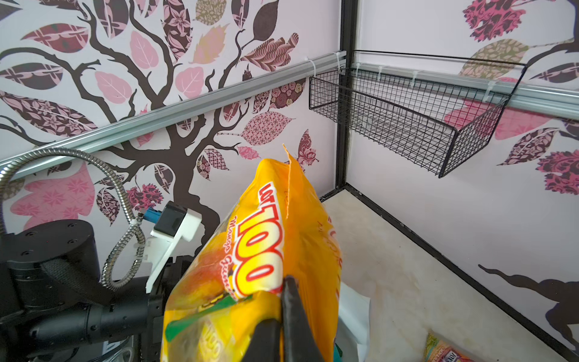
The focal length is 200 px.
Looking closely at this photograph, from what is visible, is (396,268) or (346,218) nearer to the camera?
(396,268)

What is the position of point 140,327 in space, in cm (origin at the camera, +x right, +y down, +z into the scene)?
(-15.6, 16.3, 22.6)

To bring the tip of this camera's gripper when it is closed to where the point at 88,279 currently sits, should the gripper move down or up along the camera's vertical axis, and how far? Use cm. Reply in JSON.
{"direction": "down", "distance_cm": 5.1}

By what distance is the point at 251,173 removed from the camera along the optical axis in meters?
0.632

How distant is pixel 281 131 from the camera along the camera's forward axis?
0.617 metres

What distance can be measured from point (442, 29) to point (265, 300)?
551 millimetres

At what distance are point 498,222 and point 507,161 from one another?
137mm

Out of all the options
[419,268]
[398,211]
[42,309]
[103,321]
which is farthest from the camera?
[398,211]

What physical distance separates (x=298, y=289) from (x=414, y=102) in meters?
0.543

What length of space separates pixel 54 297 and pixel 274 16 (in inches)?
21.94

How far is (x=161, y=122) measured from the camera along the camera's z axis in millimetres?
420

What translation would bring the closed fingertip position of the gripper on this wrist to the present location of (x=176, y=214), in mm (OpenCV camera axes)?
(-130, -1, 159)

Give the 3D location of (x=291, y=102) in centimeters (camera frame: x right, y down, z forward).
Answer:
(3.1, -18.9, 58.8)

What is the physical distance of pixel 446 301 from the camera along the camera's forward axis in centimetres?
48.0

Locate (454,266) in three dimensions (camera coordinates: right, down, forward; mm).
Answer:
(466, 239, 543)

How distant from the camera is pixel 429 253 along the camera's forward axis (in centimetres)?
57.0

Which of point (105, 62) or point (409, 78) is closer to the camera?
point (105, 62)

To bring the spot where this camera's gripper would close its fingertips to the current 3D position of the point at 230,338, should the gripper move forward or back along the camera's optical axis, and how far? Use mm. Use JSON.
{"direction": "back", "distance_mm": 18}

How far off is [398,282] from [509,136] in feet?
1.252

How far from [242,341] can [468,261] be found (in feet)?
2.289

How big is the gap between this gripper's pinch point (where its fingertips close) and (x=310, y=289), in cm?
1.5

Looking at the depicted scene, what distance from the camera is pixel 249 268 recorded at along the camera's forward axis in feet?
0.304

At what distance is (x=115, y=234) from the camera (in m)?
0.510

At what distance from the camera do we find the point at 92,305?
0.709 feet

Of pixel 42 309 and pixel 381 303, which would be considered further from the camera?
pixel 381 303

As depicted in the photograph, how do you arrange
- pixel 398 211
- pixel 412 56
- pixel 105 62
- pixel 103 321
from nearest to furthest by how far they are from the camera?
1. pixel 103 321
2. pixel 105 62
3. pixel 412 56
4. pixel 398 211

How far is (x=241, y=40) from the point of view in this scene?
453 millimetres
